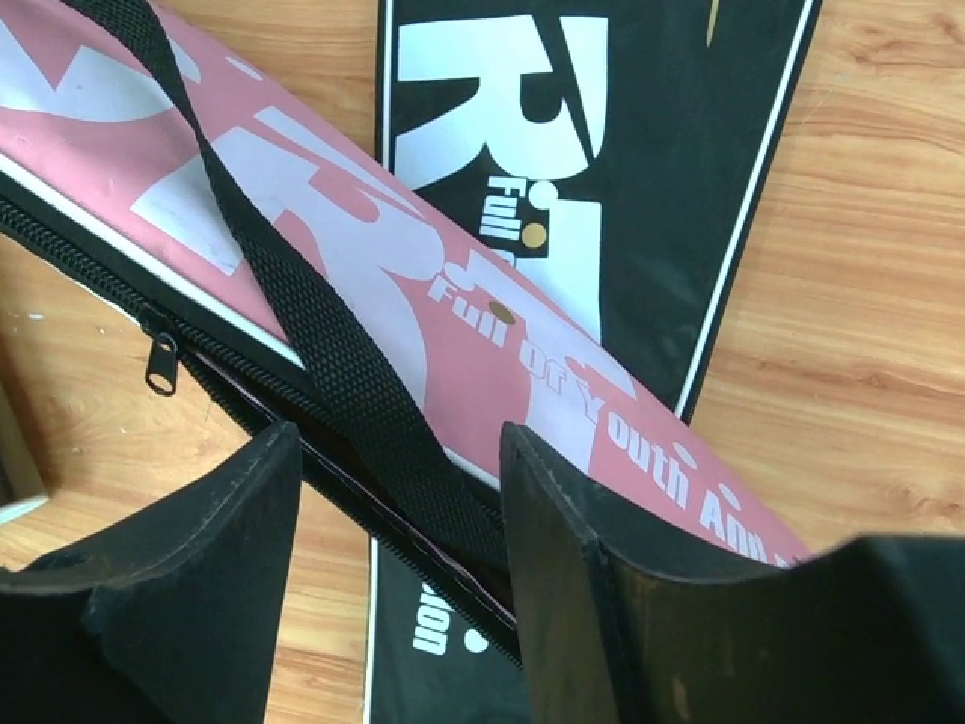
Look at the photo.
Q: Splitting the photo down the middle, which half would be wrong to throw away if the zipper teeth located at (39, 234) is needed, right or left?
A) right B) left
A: B)
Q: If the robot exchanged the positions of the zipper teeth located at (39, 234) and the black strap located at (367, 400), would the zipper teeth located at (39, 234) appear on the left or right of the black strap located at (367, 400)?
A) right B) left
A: A)
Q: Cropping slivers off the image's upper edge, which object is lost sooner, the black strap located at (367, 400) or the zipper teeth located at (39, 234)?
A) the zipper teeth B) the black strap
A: A)
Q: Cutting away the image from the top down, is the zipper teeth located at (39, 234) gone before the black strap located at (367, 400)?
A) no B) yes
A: B)
